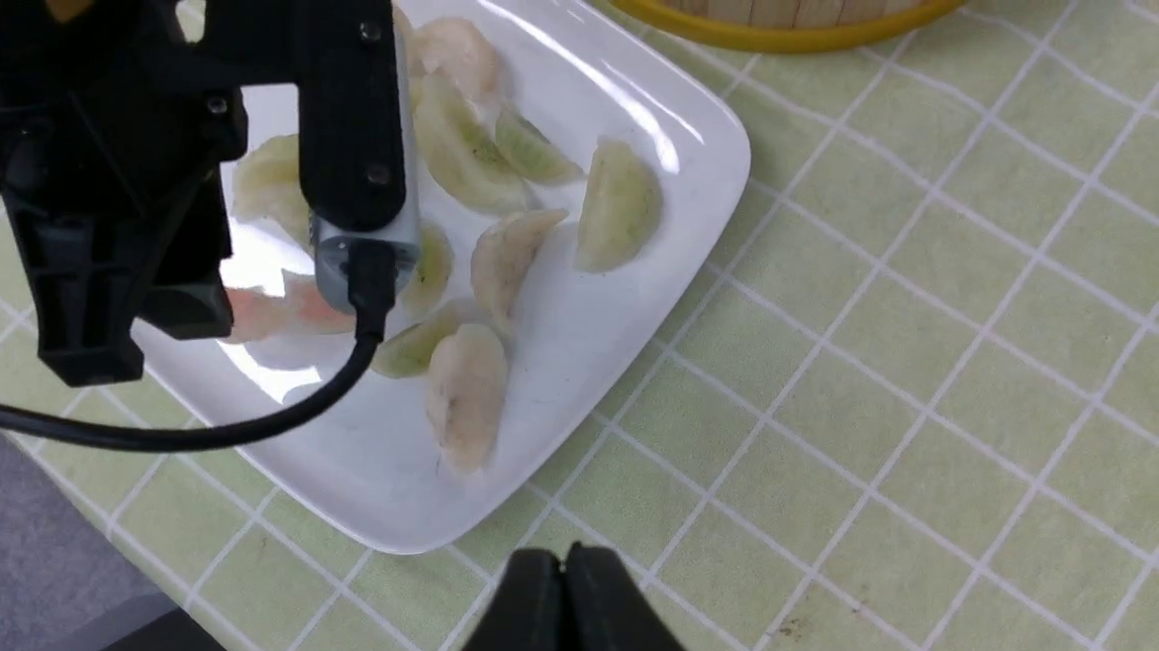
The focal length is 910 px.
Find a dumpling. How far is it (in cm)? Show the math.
Position in the image: (621, 195)
Opposite edges: (610, 270), (633, 152)
Size in pixels = sqrt((633 - 610)^2 + (270 - 152)^2) = 120 px
Real size: about 5.0 cm
Depth = focal length * real size / size in pixels = 910 * 5.0 / 120 = 37.9 cm
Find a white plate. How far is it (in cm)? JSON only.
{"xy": [357, 465], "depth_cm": 37.6}
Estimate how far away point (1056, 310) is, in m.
0.366
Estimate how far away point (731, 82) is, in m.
0.402
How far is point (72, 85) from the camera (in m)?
0.194
